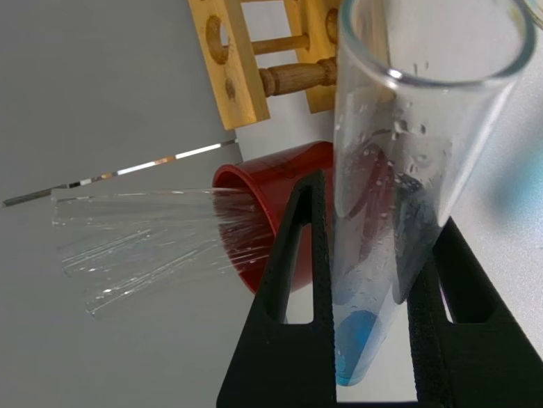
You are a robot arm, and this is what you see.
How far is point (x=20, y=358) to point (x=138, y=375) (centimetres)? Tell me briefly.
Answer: They're about 9.5 centimetres apart.
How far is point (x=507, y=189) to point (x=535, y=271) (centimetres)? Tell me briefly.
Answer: They're about 4.2 centimetres apart.
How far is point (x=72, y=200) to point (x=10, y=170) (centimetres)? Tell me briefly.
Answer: They're about 4.8 centimetres apart.
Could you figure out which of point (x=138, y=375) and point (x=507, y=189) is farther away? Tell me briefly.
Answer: The more distant is point (x=138, y=375).
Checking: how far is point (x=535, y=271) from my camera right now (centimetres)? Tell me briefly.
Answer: Close to 20.1 centimetres.
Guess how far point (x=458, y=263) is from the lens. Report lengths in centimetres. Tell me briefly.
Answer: It's about 9.3 centimetres away.
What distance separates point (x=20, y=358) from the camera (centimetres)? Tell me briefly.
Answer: 37.6 centimetres from the camera.
